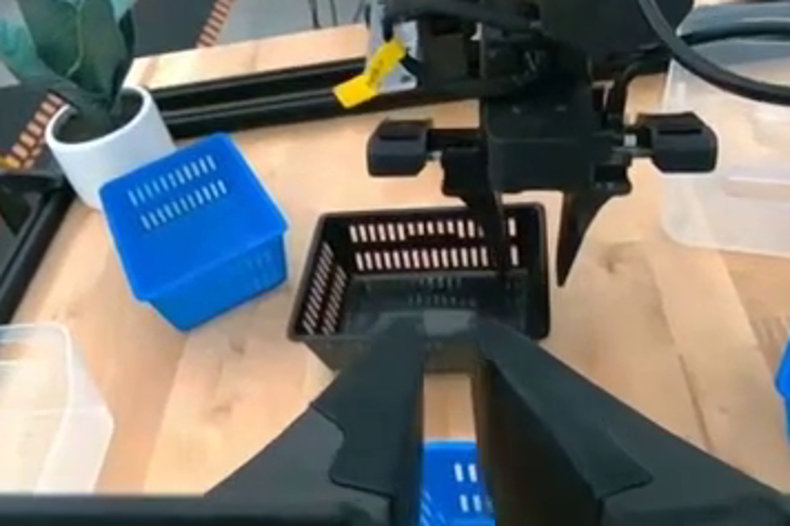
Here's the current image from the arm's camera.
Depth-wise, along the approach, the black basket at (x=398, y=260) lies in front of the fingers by 38.0 centimeters.
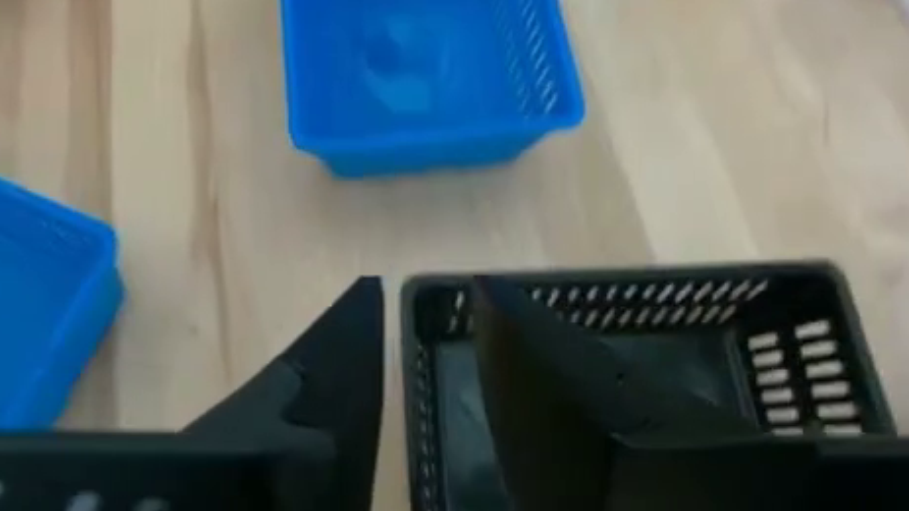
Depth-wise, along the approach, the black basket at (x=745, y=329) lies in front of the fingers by 12.4 centimeters.
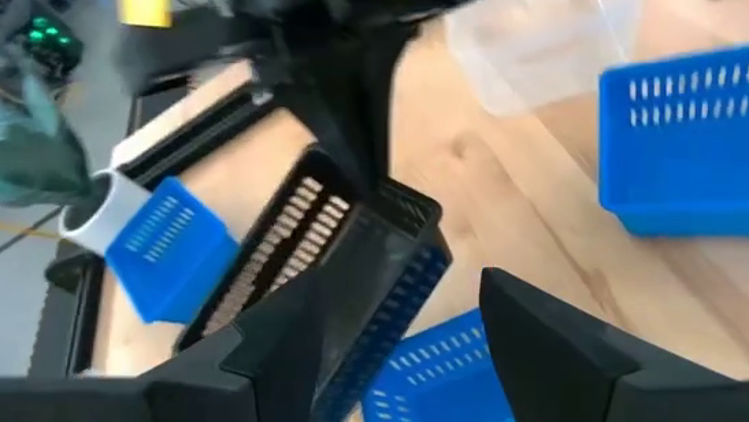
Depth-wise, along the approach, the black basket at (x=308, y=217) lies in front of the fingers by 11.6 centimeters.
